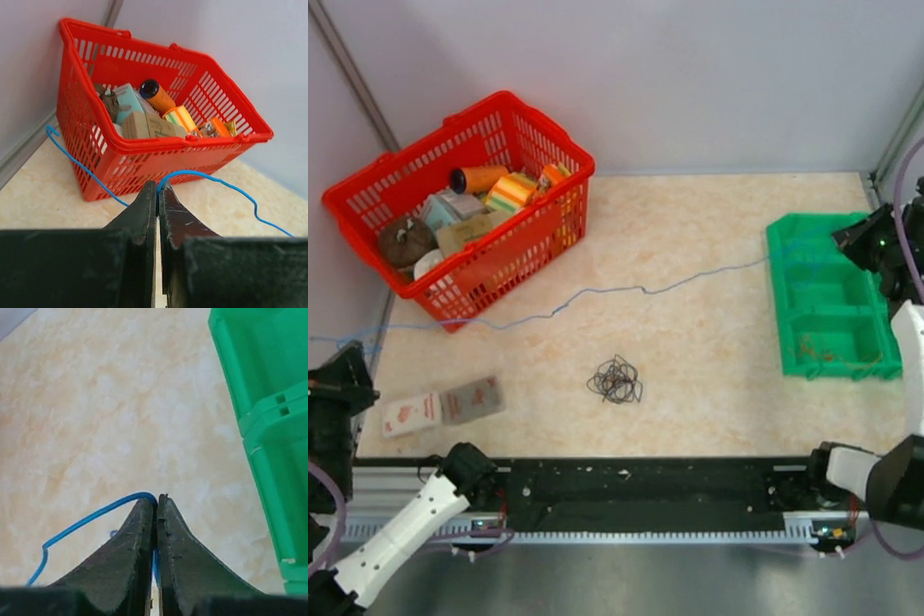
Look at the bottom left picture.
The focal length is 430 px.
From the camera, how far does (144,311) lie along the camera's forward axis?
1.596 feet

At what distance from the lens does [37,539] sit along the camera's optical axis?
569 millimetres

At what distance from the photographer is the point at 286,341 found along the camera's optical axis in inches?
14.90

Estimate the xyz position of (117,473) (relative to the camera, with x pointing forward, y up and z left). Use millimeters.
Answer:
(493, -13, 42)

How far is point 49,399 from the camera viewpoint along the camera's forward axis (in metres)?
0.576

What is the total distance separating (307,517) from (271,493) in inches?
1.80

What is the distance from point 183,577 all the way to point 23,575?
54.7cm

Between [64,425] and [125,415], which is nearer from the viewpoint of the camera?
[125,415]

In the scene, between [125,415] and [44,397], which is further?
[44,397]

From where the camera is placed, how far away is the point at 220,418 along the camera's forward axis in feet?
1.366

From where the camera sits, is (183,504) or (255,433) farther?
(183,504)

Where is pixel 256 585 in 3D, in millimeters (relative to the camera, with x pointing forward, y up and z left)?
(382, -111, -93)

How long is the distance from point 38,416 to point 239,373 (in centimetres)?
32.6

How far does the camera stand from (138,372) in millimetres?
484

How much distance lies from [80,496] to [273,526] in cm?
26.2

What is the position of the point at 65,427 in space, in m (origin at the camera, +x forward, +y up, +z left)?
(0.552, 0.045, 0.115)

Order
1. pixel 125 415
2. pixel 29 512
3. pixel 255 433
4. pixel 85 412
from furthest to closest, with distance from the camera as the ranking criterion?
pixel 29 512 → pixel 85 412 → pixel 125 415 → pixel 255 433

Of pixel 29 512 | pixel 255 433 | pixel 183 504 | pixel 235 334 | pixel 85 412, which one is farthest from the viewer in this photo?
pixel 29 512

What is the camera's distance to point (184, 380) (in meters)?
0.446

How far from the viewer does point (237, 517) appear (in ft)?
1.308

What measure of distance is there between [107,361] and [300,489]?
0.919 ft

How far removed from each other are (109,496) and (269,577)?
0.676 ft

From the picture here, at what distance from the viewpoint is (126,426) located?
489mm
